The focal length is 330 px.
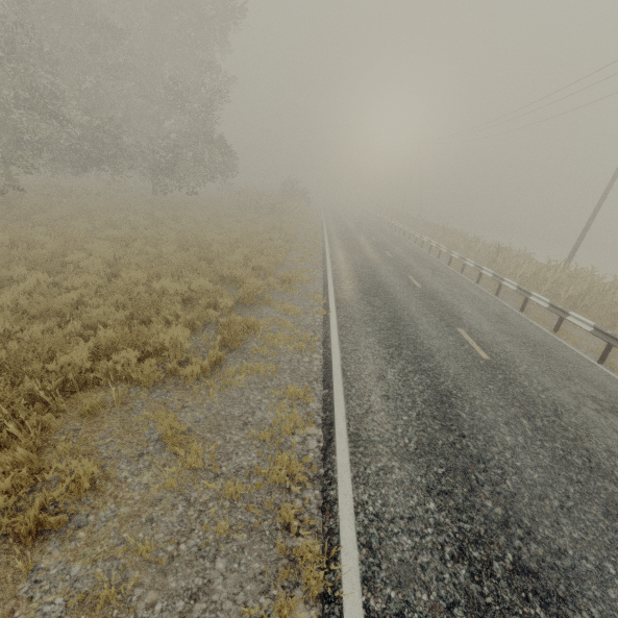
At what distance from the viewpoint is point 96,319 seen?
667cm

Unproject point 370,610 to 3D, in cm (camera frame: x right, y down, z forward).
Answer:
(53, 260, 285)

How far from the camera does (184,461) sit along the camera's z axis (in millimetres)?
4111

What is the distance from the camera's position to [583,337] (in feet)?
38.7

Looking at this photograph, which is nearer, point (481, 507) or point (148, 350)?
point (481, 507)

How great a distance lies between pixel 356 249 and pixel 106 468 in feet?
57.0

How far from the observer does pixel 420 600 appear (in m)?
2.96

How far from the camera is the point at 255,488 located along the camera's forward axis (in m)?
3.92

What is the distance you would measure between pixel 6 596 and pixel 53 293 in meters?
6.92

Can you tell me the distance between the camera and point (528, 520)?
3.88 metres

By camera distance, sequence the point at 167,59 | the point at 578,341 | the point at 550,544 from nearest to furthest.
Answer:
the point at 550,544 < the point at 578,341 < the point at 167,59

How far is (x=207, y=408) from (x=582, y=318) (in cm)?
1104

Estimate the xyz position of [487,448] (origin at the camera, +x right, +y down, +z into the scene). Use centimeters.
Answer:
(263, 207, 494)

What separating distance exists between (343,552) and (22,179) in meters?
31.3

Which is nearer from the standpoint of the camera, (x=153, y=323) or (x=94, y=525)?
(x=94, y=525)

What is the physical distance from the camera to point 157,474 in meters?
3.90

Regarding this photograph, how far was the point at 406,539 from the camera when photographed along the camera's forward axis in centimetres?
348

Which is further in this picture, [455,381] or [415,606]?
[455,381]

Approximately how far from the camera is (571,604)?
3.09 m

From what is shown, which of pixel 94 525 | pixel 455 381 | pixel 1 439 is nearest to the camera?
pixel 94 525

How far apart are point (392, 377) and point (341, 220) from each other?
30292 mm

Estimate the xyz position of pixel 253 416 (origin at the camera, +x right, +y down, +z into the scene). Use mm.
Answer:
(-864, 1670, 5136)
